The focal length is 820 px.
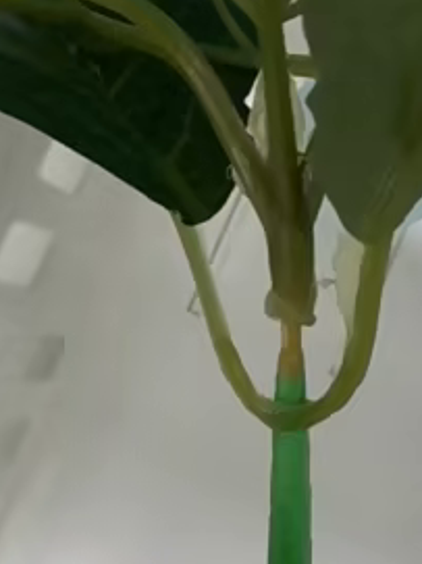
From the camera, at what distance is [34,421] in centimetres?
26.3

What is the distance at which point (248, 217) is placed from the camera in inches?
10.21

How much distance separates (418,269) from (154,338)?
84 millimetres

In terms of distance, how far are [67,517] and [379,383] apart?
102mm

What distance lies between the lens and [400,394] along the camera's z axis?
0.247m

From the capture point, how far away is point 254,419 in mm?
253

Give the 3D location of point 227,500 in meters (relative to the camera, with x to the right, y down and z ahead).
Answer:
(0.006, 0.065, 0.252)

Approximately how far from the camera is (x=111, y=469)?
0.258 meters

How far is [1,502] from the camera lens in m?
0.262

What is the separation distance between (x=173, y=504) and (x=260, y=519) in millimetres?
27

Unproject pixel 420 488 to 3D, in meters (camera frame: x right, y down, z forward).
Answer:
(0.063, 0.061, 0.245)

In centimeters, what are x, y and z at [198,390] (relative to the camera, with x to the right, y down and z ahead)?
(-0.3, 3.3, 25.6)

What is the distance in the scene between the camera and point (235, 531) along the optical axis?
0.825 feet

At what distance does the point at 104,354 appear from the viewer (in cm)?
26.1

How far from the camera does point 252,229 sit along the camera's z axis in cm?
25.9
